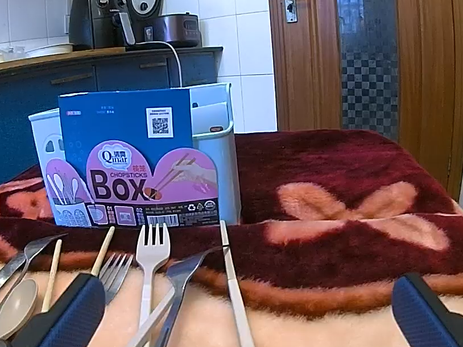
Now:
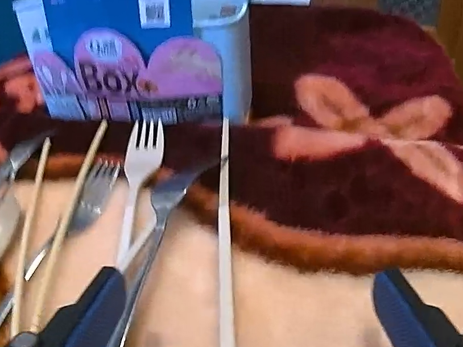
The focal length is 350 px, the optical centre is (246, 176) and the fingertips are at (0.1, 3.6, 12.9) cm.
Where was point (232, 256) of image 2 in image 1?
[246, 313]
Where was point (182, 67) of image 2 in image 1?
[183, 174]
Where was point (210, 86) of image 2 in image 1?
[207, 192]
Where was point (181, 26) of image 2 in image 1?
[182, 138]
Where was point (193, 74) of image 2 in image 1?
[192, 181]
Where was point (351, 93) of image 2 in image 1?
[327, 193]
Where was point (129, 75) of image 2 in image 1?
[136, 182]
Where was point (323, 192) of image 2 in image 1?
[316, 261]
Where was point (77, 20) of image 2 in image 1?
[91, 131]
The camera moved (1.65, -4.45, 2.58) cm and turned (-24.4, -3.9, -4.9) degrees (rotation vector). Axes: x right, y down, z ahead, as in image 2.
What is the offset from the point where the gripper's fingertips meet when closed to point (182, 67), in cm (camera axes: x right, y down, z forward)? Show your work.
In image 1: (183, 174)
Lens distortion: too large to triangulate
Estimated depth ≈ 22.3 cm
Right of the camera ≈ -4.3 cm
Down from the camera ≈ -7.3 cm
Offset = (right, down, depth) - fingertips = (-4.3, -7.3, 22.3) - (0.1, 3.6, 12.9) = (-4.4, -10.9, 9.4) cm
Would the fingertips close on that exact spot? no
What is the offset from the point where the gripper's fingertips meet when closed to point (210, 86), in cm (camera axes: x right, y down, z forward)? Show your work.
In image 1: (207, 192)
Lens distortion: small
Without the rotation = (207, 192) rotated by (24.4, 3.9, 4.9) degrees = (235, 34)
Parallax in y = 34 - 86 = -52 px
Pixels from centre = 34 - 176 = -142 px
Depth = (focal length · move down - pixels from centre · move ahead) / parallax = (350 · (-4.45) - (-142) · 2.58) / (-52) = (-1557.5 - (-366.36)) / (-52) = -1191.14 / (-52) = 22.9 cm
Right of the camera = (x - centre x) · depth / focal length = (210 - 246) · 22.9 / 350 = -2.4 cm
Down from the camera = (y - centre y) · depth / focal length = (86 - 176) · 22.9 / 350 = -5.9 cm
Offset = (right, down, depth) - fingertips = (-2.4, -5.9, 22.9) - (0.1, 3.6, 12.9) = (-2.5, -9.5, 10.0) cm
Would the fingertips close on that exact spot? no
